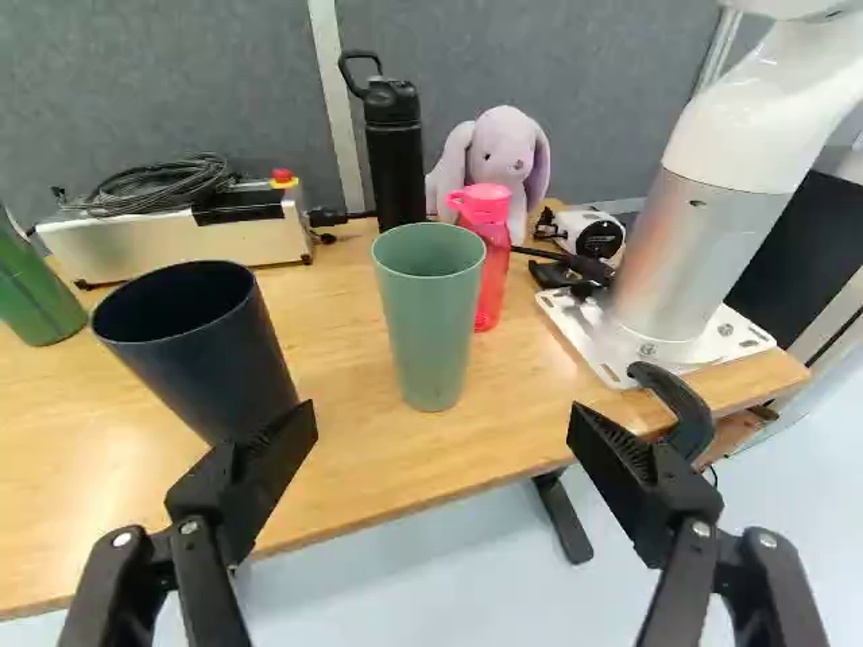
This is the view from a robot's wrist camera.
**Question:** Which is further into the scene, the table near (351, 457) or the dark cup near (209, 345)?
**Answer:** The table.

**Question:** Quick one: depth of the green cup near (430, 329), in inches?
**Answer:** 9.7 inches.

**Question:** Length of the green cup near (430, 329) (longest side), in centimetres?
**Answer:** 17.4 centimetres.

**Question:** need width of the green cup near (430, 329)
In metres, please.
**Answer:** 0.072 metres.

